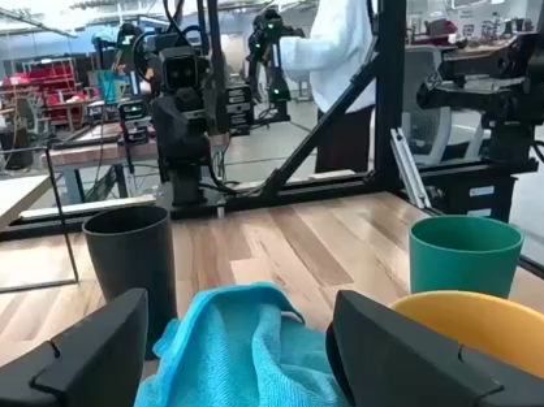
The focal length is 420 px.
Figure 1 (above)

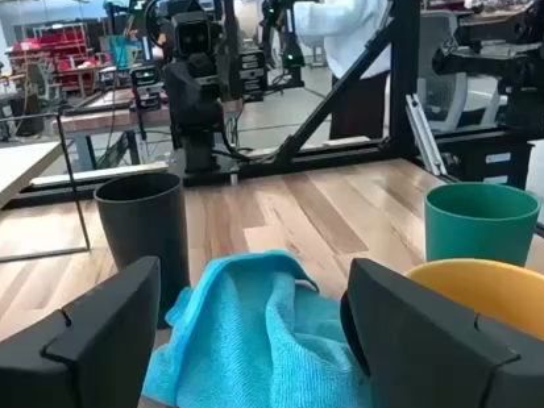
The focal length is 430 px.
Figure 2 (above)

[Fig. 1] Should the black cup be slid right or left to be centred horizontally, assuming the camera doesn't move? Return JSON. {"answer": "right"}
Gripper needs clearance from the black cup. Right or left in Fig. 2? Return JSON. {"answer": "right"}
